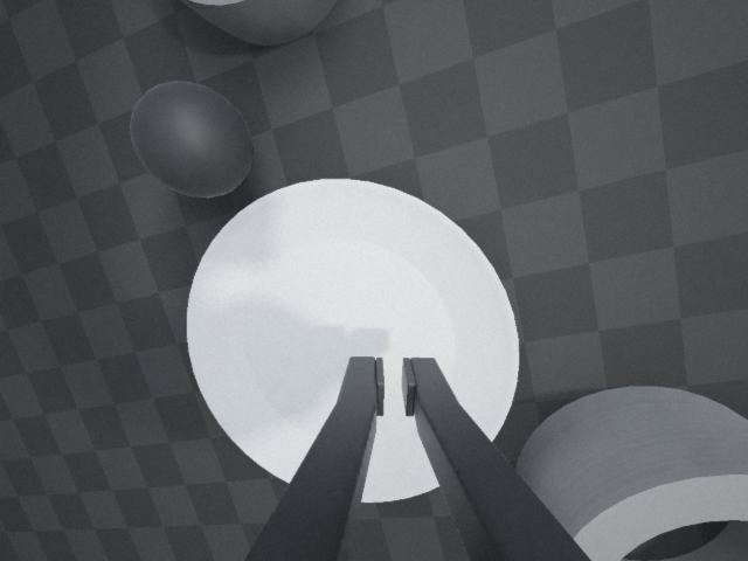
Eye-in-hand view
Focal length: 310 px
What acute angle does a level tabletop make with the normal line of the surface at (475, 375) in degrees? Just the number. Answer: 71
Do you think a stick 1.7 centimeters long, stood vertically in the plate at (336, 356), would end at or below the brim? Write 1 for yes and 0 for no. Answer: 0
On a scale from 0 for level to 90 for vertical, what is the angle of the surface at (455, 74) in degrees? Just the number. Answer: 0
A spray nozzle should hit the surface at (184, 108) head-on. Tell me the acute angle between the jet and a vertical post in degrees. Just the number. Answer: 36
